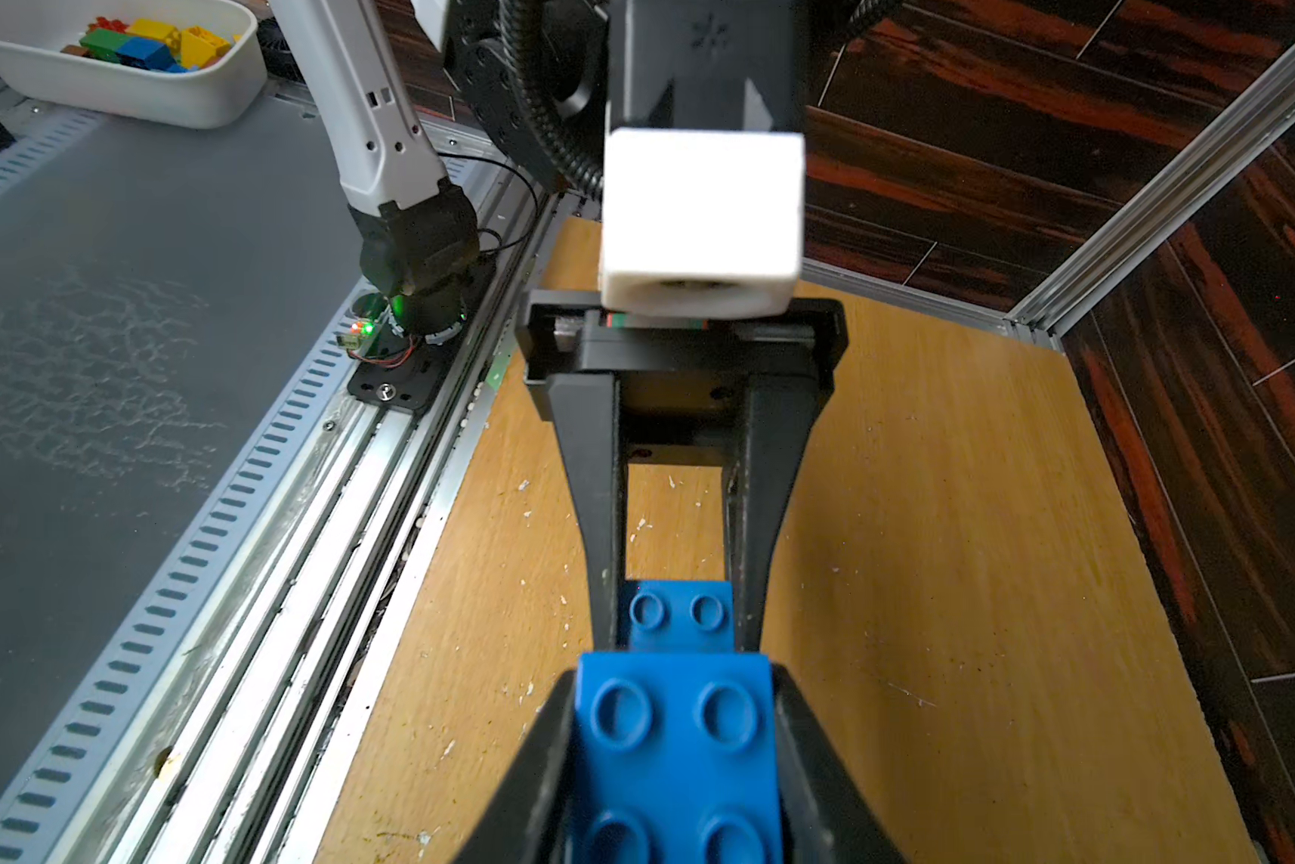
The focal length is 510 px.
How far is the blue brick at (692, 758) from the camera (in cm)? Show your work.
Physical span: about 2.9 cm
Edges: (575, 758), (774, 758)
Apparent span = 774 - 575 = 199 px
Depth = focal length * physical span / apparent span = 510 * 2.9 / 199 = 7.4 cm
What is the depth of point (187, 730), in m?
0.322
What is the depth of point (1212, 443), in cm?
50.1
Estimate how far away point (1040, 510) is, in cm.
53.6
